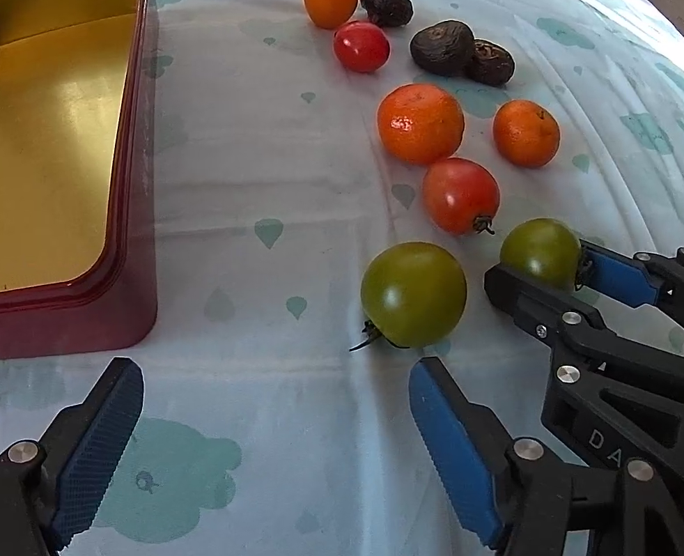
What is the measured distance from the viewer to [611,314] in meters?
0.182

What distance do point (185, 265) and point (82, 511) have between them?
10.7cm

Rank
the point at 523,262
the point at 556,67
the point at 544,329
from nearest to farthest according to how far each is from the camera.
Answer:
the point at 544,329 < the point at 523,262 < the point at 556,67

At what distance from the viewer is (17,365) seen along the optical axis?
12.6 centimetres

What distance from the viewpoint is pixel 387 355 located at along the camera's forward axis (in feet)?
0.509

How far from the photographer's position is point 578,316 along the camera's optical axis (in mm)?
124

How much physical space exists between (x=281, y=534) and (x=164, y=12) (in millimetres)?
306

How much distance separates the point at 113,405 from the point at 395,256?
9.7 centimetres

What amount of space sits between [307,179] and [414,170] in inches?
2.04

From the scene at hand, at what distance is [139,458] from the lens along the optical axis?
12.4 centimetres

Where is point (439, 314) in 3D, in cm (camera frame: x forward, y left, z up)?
(13.8, -3.2, -1.2)

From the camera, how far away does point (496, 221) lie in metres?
0.194

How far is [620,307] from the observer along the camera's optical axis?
18.5cm

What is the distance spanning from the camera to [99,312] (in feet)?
0.362

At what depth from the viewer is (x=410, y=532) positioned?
12.8 cm

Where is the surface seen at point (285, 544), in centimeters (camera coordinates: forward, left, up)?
(12.1, 1.5, -8.8)

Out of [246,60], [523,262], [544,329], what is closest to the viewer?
[544,329]

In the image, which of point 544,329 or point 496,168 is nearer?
point 544,329

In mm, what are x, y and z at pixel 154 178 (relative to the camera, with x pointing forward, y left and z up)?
(172, 82, 44)

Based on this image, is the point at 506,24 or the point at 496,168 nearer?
the point at 496,168

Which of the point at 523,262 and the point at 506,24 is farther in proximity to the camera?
the point at 506,24

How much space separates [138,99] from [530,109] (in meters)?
0.185

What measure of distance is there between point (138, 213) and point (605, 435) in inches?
6.07
